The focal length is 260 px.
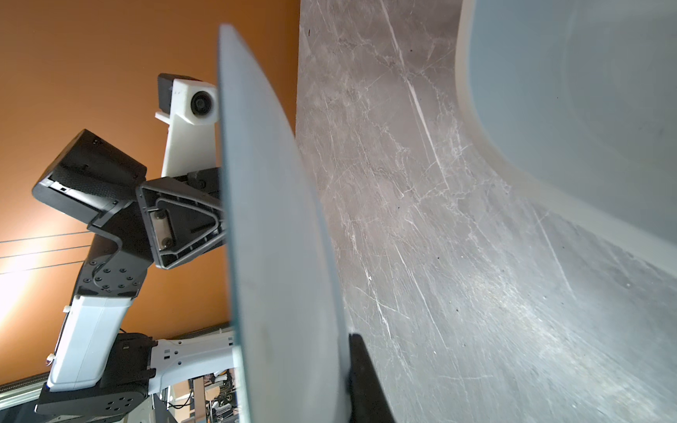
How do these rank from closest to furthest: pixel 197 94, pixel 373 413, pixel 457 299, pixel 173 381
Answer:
1. pixel 373 413
2. pixel 197 94
3. pixel 457 299
4. pixel 173 381

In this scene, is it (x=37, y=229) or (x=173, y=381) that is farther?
(x=37, y=229)

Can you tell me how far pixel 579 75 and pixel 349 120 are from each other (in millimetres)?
305

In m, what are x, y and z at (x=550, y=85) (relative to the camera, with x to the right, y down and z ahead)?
(0.130, -0.073, 0.161)

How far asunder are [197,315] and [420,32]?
2.951 feet

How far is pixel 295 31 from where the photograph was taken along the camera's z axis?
0.61 m

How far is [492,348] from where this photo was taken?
0.25 m

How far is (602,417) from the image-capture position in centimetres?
18.7

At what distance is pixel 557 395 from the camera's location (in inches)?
8.23

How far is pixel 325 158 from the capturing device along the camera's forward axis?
52.7 cm

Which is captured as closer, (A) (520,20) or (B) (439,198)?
(A) (520,20)

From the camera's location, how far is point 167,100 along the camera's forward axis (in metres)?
0.21

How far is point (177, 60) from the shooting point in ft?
1.78

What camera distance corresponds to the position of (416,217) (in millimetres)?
319

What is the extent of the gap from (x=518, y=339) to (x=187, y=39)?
28.15 inches

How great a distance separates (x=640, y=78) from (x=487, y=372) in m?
0.24

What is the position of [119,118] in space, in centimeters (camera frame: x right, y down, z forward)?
(-46.7, -18.6, 53.8)

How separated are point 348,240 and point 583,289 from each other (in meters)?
0.33

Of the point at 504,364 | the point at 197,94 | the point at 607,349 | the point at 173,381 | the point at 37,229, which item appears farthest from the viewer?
the point at 37,229

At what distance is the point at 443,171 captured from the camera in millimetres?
277

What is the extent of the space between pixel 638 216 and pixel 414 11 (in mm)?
282

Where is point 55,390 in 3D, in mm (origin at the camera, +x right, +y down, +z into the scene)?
(-369, 218, 344)

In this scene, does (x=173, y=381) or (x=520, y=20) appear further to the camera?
(x=173, y=381)
